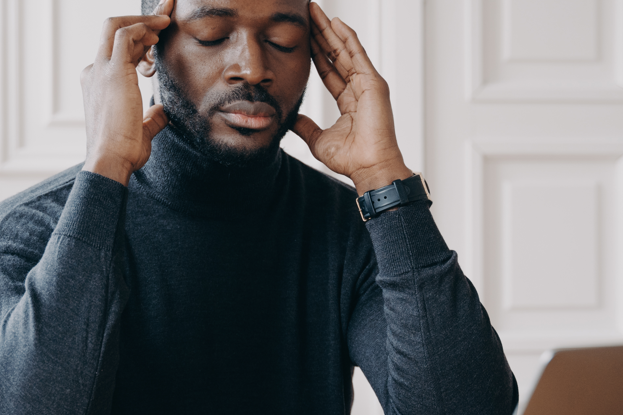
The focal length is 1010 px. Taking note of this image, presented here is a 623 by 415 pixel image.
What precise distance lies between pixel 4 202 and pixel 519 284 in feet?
5.27

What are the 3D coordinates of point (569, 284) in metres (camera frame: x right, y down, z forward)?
(0.67, 0.20, 2.62)

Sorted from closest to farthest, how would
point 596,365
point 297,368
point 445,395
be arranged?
1. point 596,365
2. point 445,395
3. point 297,368

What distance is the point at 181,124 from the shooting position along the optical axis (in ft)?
4.08

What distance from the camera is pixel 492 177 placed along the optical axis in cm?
262

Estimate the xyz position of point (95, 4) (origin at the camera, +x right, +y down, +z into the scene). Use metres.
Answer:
(-0.53, -0.49, 2.45)

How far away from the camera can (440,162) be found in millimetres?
2596

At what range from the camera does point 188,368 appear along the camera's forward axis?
123 centimetres

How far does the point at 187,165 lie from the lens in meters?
1.27

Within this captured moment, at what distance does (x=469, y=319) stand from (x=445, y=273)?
0.06 metres

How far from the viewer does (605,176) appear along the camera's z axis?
105 inches

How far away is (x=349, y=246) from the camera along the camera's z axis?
1.35 metres

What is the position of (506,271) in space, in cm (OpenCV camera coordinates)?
(50, 17, 260)

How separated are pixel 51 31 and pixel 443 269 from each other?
5.26 ft

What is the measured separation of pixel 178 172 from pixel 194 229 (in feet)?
0.25

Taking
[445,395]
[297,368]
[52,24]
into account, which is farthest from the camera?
[52,24]

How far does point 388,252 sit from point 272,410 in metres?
0.29

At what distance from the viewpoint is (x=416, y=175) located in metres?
1.18

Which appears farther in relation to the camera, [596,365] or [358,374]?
[358,374]

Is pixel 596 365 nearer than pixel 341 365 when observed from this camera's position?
Yes

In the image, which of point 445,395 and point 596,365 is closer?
point 596,365

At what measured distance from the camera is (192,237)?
129cm

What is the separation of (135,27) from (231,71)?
0.13 meters
